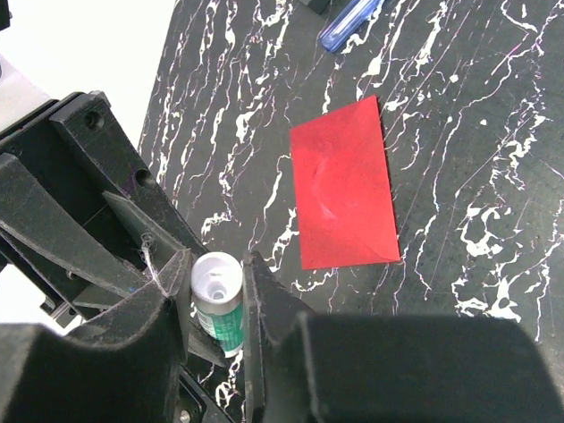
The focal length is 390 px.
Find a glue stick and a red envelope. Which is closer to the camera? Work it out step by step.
Glue stick: pixel (217, 271), depth: about 13.9 cm
Red envelope: pixel (344, 199), depth: about 39.9 cm
Depths: 13.9 < 39.9
Answer: glue stick
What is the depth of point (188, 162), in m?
0.60
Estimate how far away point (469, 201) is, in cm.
31.8
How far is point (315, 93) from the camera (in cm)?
44.0
